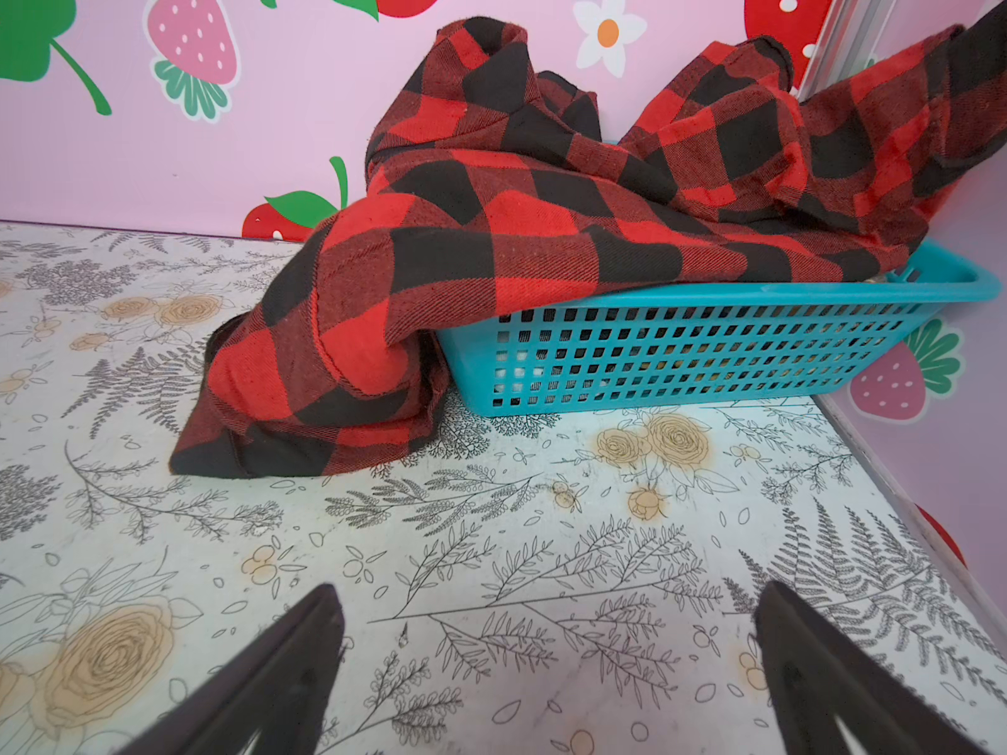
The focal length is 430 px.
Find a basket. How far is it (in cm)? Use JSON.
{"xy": [692, 341], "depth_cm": 24.2}
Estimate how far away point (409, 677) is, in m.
0.17
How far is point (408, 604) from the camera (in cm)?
18.6
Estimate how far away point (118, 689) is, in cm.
15.3
